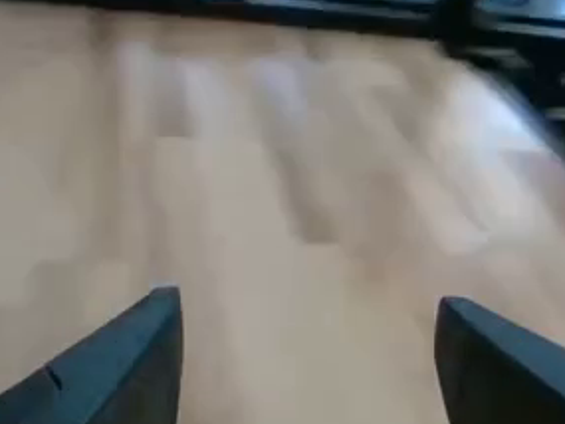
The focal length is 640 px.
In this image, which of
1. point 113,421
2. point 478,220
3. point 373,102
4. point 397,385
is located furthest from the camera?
point 373,102

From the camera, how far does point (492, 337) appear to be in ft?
0.284

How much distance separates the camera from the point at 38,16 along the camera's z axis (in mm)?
526

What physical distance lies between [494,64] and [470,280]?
0.367 metres

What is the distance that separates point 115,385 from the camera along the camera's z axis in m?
0.070

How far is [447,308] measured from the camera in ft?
0.333

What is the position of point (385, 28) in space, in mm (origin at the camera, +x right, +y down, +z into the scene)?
(100, -180, 637)

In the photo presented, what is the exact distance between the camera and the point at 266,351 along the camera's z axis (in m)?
0.275

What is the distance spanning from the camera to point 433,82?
1.856 feet

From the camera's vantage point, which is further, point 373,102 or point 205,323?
point 373,102

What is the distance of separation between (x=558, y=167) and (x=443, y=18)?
0.230 m

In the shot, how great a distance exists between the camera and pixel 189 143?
1.324ft

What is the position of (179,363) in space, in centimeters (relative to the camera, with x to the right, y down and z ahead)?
(-1.6, 2.4, 10.1)

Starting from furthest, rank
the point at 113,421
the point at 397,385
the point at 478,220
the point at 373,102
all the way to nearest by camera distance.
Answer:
the point at 373,102, the point at 478,220, the point at 397,385, the point at 113,421

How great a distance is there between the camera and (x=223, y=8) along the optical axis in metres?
0.594

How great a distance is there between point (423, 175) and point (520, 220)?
0.219 feet

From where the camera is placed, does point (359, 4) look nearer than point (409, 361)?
No

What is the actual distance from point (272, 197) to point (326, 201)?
1.27 inches

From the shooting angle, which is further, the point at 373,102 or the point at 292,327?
the point at 373,102

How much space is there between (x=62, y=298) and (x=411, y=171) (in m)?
0.245

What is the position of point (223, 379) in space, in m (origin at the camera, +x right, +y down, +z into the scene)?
(-0.024, 0.068, 0.258)

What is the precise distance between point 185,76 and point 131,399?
0.432m

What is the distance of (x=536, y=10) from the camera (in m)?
0.694
